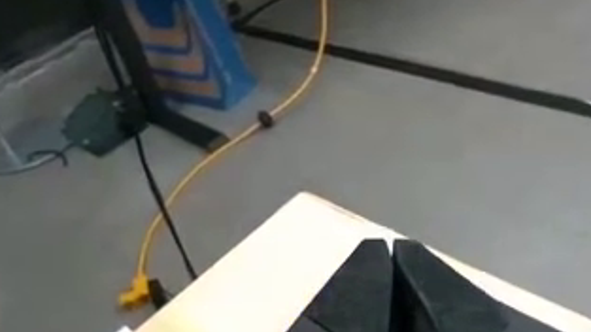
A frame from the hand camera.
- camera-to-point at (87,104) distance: 2.43 m
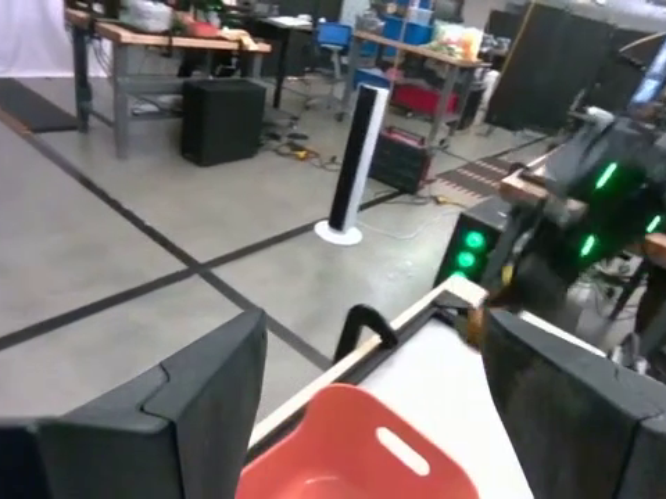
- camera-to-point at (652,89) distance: 2.60 m
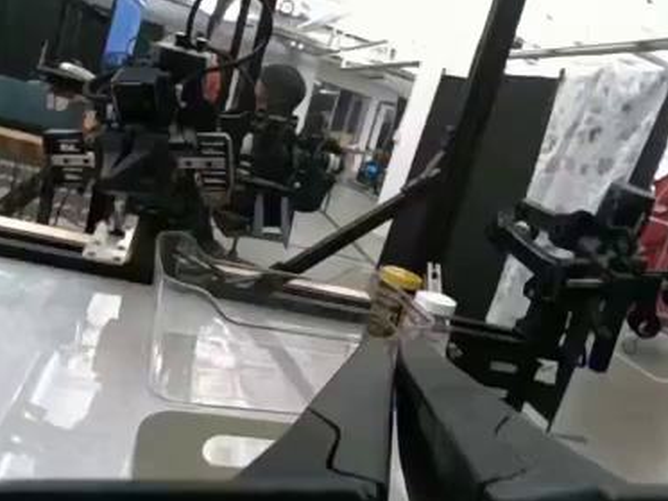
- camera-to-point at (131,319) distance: 0.61 m
